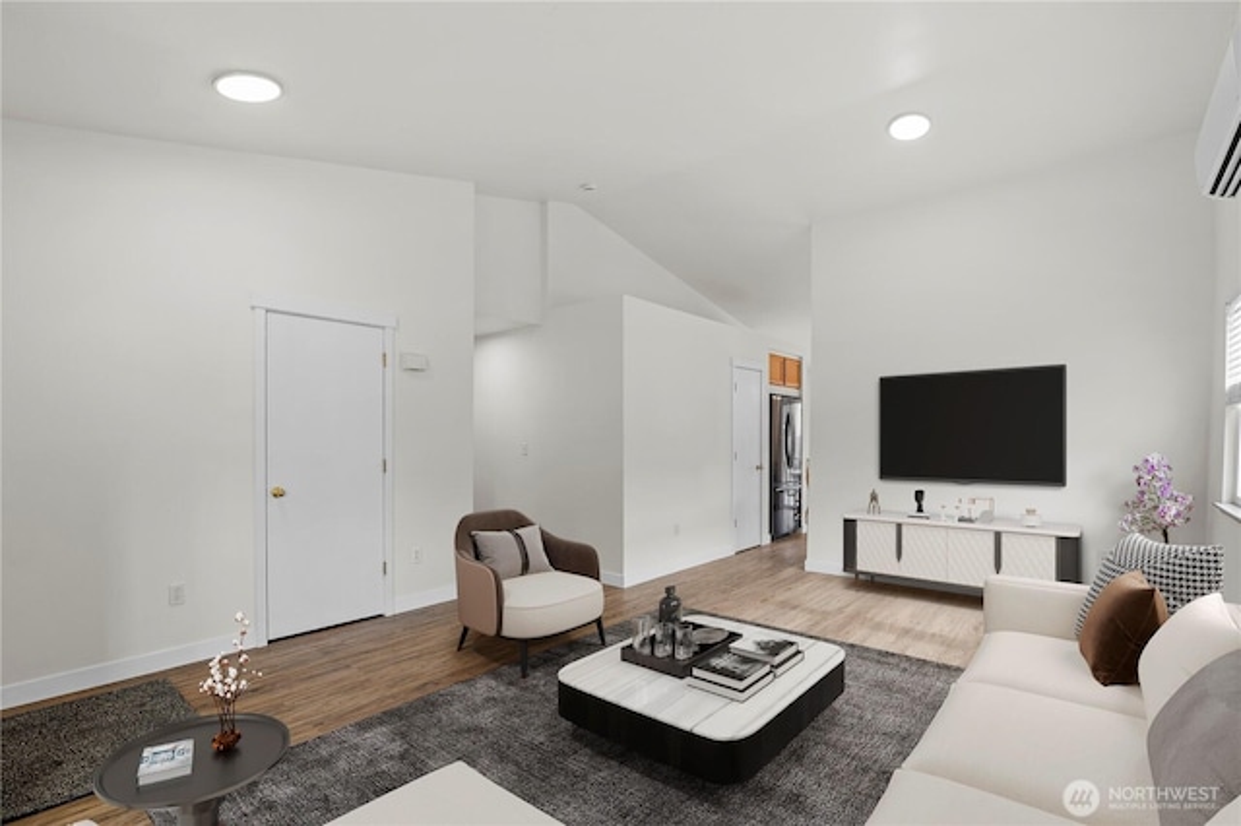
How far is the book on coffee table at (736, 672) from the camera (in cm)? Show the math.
Opposite edges: (690, 675), (771, 672)
Actual size: about 31.1 cm
Size in the image = sqrt((771 - 690)^2 + (675 - 672)^2) = 81 px
Focal length: about 640 px
Distance = focal length * actual size / size in the image = 640 * 31.1 / 81 = 245.7 cm
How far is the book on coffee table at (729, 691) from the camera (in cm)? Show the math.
Opposite edges: (687, 681), (773, 679)
Actual size: about 32.4 cm
Size in the image = sqrt((773 - 687)^2 + (681 - 679)^2) = 86 px
Distance = focal length * actual size / size in the image = 640 * 32.4 / 86 = 241.1 cm
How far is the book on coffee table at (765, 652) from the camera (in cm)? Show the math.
Opposite edges: (729, 649), (801, 651)
Actual size: about 30.3 cm
Size in the image = sqrt((801 - 729)^2 + (651 - 649)^2) = 72 px
Distance = focal length * actual size / size in the image = 640 * 30.3 / 72 = 269.3 cm
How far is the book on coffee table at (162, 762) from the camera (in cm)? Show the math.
Opposite edges: (137, 768), (193, 756)
Actual size: about 15.4 cm
Size in the image = sqrt((193 - 137)^2 + (768 - 756)^2) = 57 px
Distance = focal length * actual size / size in the image = 640 * 15.4 / 57 = 172.9 cm
